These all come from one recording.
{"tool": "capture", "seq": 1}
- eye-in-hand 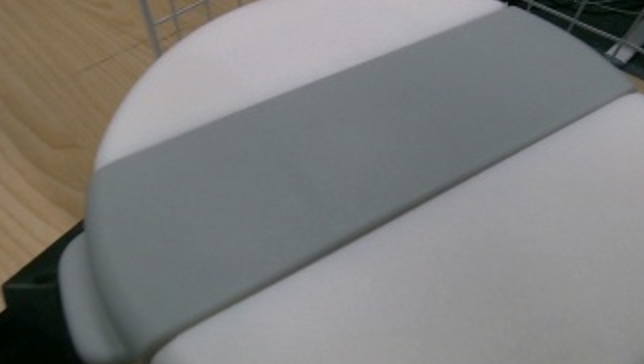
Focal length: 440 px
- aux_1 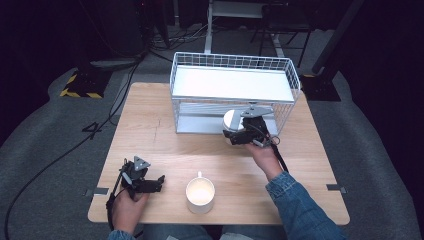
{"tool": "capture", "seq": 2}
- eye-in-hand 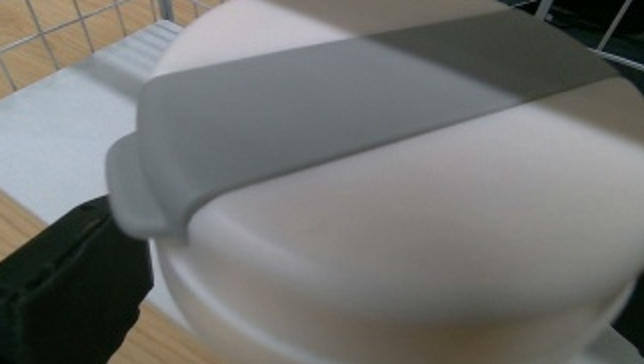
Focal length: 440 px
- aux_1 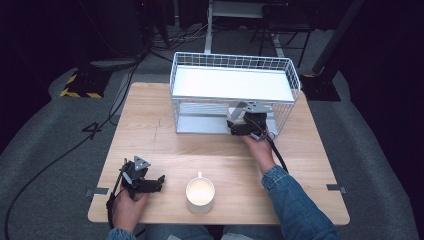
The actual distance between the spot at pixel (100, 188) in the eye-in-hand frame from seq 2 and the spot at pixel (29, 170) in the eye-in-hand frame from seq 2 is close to 37 millimeters.
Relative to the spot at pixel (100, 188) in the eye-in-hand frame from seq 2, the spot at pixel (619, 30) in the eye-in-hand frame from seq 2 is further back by 1527 millimeters.
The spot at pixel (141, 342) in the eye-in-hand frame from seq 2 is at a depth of 166 millimeters.
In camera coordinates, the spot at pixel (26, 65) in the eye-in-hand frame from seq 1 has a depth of 315 millimeters.
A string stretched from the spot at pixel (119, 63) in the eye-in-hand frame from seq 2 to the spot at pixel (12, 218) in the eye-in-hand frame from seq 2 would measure 107 millimeters.
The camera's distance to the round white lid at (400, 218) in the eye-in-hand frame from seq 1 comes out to 59 millimeters.
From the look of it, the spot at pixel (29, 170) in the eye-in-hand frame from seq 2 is 197 millimeters from the camera.
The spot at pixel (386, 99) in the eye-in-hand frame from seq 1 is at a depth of 70 millimeters.
